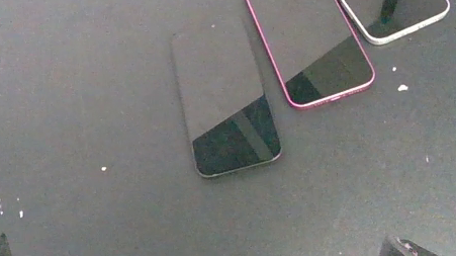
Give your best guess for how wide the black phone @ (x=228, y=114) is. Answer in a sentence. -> It measures about 7.0 cm.
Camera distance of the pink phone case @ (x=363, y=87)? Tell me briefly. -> 31.1 cm from the camera.
